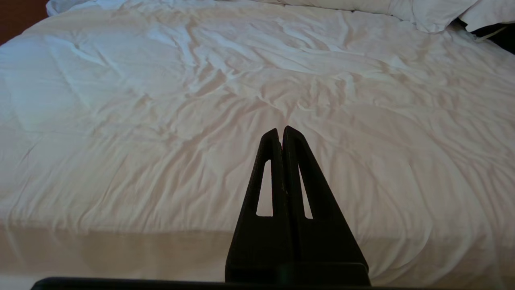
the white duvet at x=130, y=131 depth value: 50 cm
